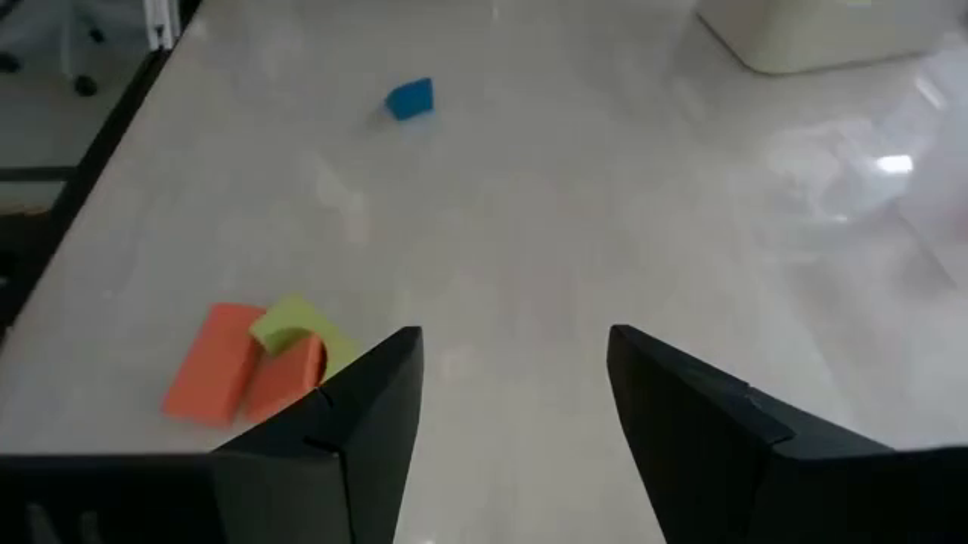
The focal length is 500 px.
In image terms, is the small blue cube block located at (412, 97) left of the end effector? Yes.
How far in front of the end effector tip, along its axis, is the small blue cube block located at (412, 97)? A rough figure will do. Around 0.28 metres.
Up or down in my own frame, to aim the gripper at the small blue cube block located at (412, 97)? Up.
